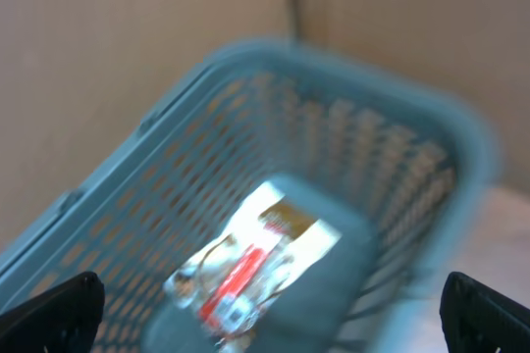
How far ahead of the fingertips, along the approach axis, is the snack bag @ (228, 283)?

268mm

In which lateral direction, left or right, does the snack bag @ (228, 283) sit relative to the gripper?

left

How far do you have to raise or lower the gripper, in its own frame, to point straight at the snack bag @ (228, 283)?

262mm down

